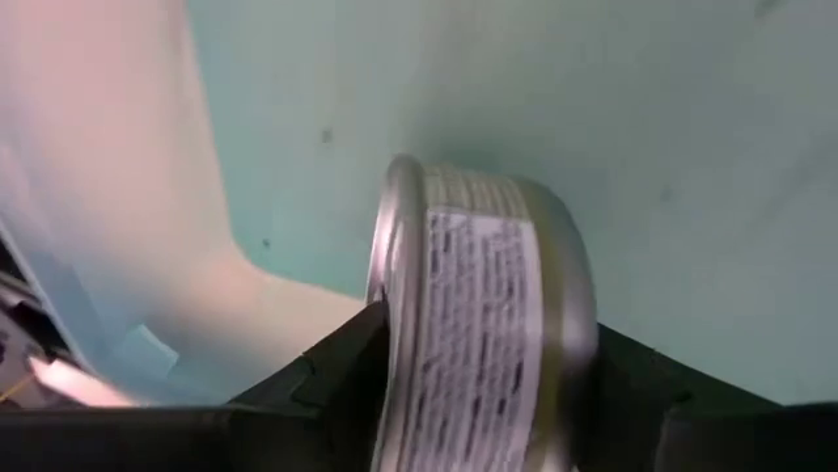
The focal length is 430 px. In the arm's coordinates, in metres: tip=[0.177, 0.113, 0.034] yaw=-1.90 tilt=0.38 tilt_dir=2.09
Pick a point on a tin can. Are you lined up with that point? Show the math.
Tin can: at (481, 327)
Going straight down, the gripper lands at: (484, 227)
Gap right in the image ≈ 0.007 m
Gap up in the image ≈ 0.023 m (as if seen from straight overhead; perspective puts the point's pixel below the landing spot)
Image right, in the arm's axes = (cos(yaw), sin(yaw)) = (cos(-1.90), sin(-1.90)) = (-0.323, -0.946)
Image up, in the arm's axes = (-sin(yaw), cos(yaw)) = (0.946, -0.323)
Move = gap right · image right + gap up · image up = 0.007 · (-0.323, -0.946) + 0.023 · (0.946, -0.323) = (0.019, -0.014) m
Goal = tip + move = (0.177, 0.113) + (0.019, -0.014) = (0.196, 0.099) m
Length of the move = √(0.019² + (-0.014)²) = 0.024 m
Lined up (within 0.02 m)? 0.024 ≥ 0.02, so no
